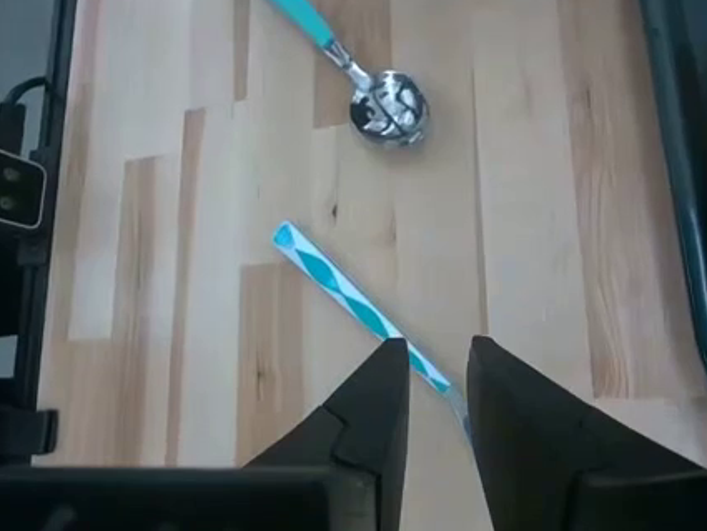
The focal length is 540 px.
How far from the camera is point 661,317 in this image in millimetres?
222

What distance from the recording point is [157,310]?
31.8 centimetres

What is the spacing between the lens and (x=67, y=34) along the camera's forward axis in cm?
38.9

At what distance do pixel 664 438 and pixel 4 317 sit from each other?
1.256 ft

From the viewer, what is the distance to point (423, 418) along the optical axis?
0.251 m

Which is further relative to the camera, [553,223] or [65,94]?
[65,94]

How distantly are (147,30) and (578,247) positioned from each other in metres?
0.304

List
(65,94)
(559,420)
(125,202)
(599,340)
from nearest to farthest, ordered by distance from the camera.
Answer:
(559,420), (599,340), (125,202), (65,94)

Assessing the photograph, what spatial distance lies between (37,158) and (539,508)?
390 mm

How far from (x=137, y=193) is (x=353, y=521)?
33.0 cm

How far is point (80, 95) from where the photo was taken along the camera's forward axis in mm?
373

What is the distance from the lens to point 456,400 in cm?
24.5

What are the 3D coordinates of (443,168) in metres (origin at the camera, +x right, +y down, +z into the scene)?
(0.046, -0.049, 0.270)

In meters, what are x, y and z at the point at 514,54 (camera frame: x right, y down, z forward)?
(0.082, -0.107, 0.267)

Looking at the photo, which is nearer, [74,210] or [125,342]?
[125,342]

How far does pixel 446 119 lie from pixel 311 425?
0.233m

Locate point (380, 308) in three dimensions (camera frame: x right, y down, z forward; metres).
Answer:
(0.014, 0.021, 0.268)

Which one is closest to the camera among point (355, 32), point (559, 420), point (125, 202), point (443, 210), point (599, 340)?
point (559, 420)

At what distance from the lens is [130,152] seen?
347 mm

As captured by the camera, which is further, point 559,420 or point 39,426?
point 39,426

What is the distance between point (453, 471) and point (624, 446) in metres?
0.195

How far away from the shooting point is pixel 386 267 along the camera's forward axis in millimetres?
271

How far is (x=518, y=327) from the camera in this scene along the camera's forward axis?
24.3 cm
